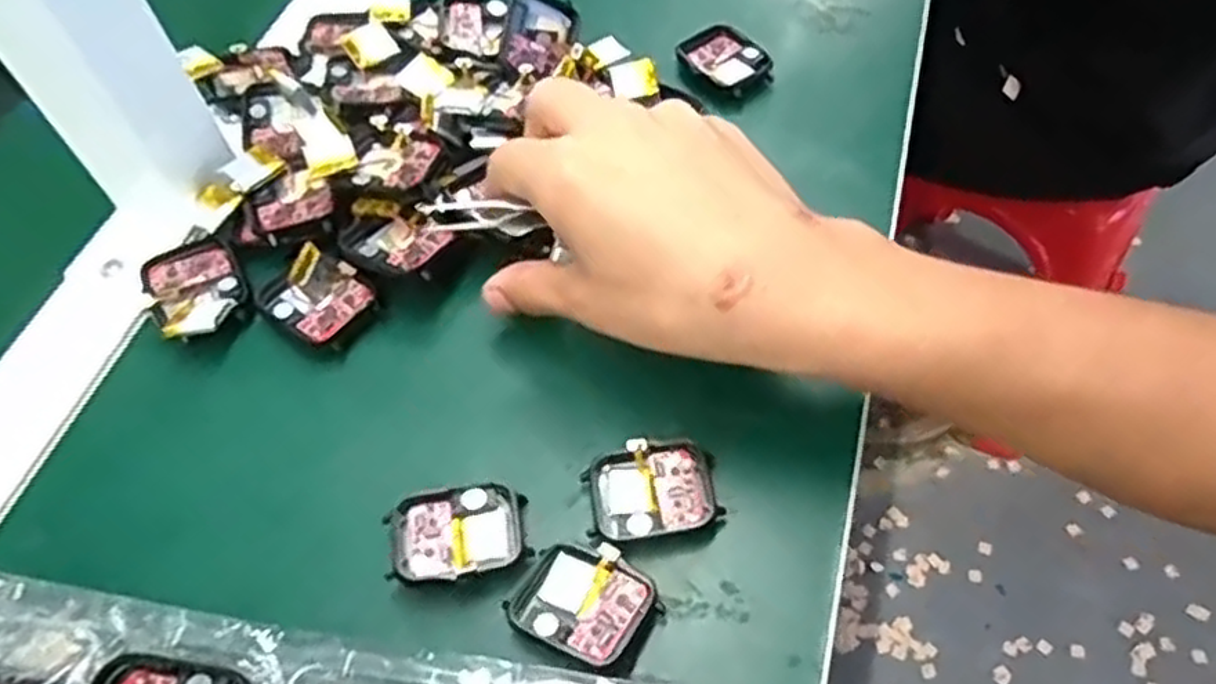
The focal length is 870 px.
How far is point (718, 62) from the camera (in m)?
0.445
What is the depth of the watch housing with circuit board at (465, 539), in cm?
30.7
